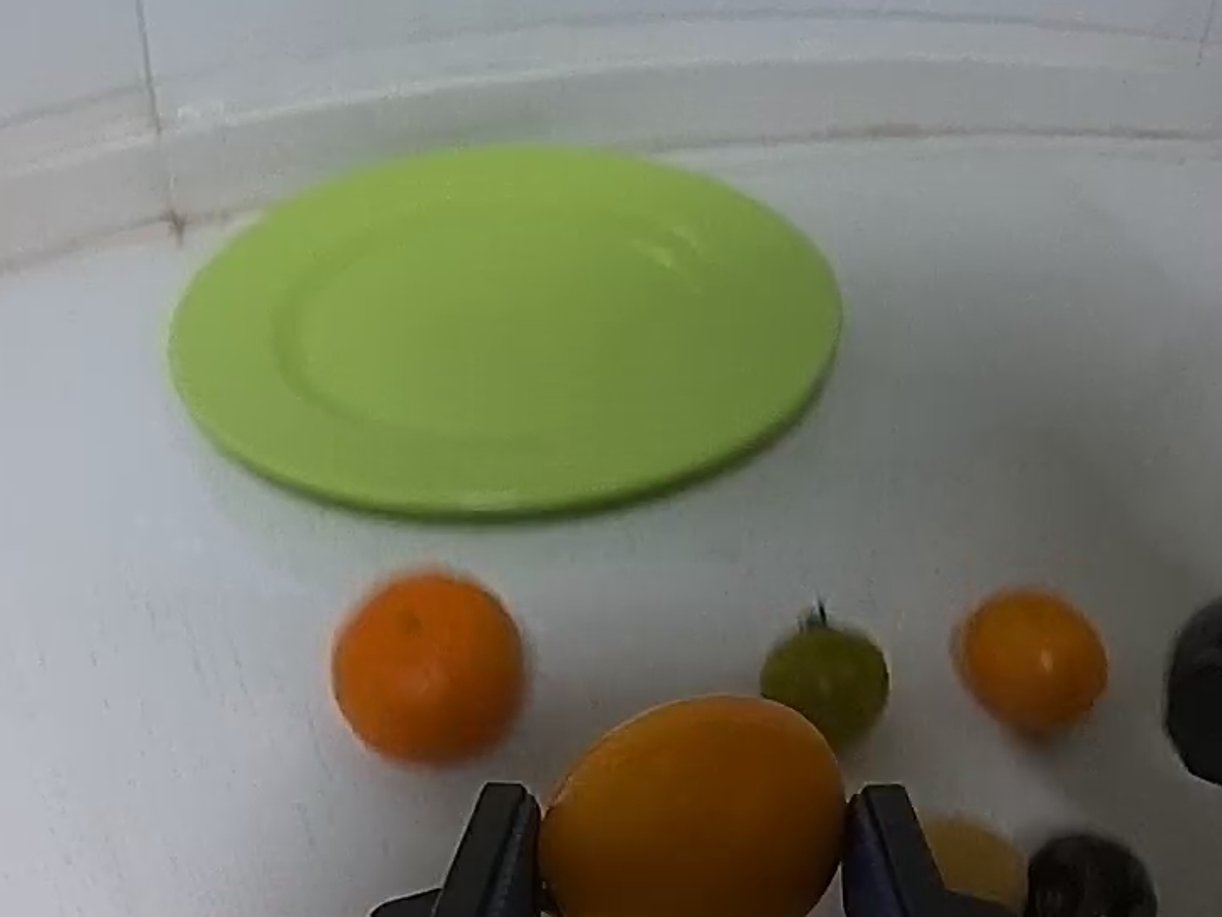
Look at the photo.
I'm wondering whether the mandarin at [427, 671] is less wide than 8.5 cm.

Yes

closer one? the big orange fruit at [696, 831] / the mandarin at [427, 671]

big orange fruit

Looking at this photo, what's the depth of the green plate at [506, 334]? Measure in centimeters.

33

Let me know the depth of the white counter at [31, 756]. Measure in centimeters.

21

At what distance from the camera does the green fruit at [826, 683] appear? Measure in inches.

8

